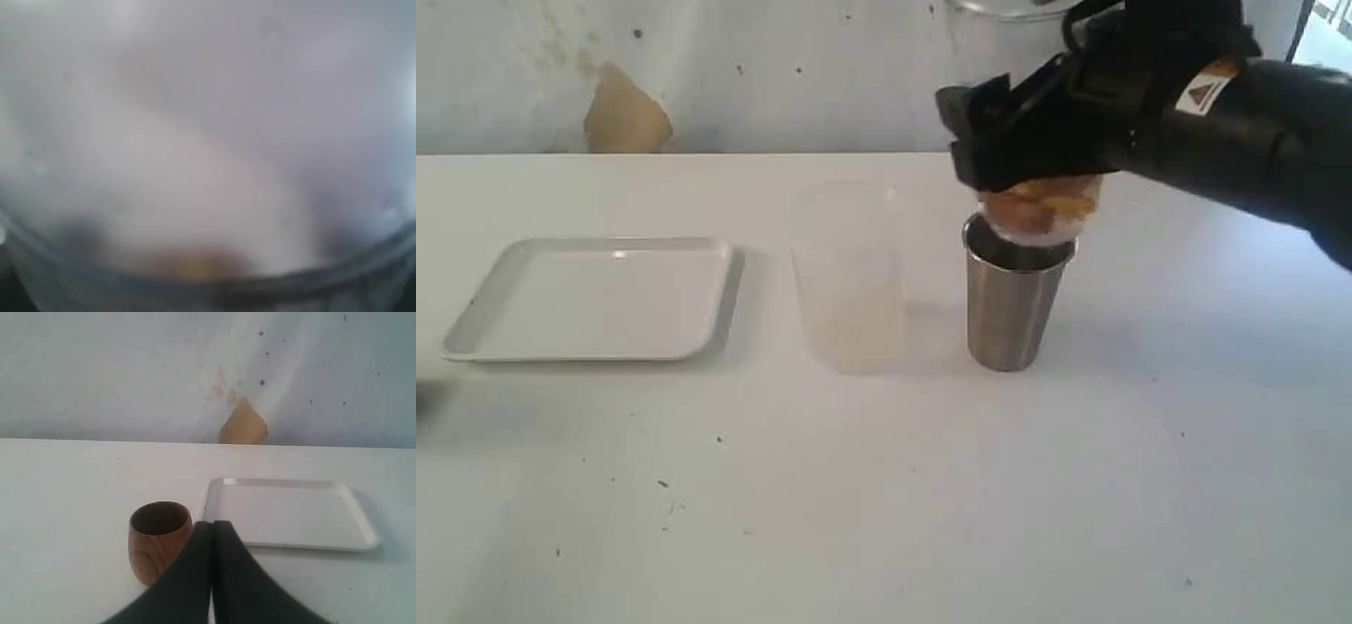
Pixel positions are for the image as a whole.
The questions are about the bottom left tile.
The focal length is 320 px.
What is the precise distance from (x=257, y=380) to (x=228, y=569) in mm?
666

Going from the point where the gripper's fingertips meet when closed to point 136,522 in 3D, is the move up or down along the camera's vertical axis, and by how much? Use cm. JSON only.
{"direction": "down", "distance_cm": 4.7}

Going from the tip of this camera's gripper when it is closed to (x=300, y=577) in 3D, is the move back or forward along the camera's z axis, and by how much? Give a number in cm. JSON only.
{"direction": "forward", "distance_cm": 25.3}

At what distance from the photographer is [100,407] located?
0.769m

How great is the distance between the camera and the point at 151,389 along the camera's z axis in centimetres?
73.9

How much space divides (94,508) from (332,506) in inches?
14.64

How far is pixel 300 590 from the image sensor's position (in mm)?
354

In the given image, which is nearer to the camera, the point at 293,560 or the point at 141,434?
the point at 293,560

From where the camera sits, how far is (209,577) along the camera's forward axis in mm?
89

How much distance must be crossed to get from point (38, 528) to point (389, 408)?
717 millimetres

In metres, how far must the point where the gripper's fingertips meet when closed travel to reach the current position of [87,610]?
0.279

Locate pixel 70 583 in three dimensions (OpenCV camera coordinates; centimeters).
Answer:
(-15.4, 14.7, 36.5)

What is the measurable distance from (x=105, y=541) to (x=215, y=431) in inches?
16.04

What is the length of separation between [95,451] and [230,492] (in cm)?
33.6

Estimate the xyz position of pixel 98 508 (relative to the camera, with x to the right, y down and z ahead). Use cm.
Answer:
(-16.9, 8.6, 50.2)

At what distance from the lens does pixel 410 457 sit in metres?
0.676

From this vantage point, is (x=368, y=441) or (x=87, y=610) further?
(x=368, y=441)

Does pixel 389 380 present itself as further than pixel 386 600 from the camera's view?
Yes

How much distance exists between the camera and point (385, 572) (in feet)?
1.238

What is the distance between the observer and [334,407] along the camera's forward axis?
2.362 ft

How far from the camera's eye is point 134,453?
696 mm

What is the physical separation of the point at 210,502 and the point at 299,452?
28.6 cm

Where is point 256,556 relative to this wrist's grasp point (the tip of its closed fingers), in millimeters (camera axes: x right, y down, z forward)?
(60, 97, 283)

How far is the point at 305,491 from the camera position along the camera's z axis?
545 millimetres

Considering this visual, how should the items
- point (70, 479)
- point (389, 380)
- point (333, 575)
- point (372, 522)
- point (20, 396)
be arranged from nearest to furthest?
point (333, 575)
point (372, 522)
point (70, 479)
point (389, 380)
point (20, 396)

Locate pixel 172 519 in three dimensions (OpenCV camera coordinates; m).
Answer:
(-0.041, 0.078, 0.380)

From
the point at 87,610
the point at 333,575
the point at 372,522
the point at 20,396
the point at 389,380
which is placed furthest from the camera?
the point at 20,396
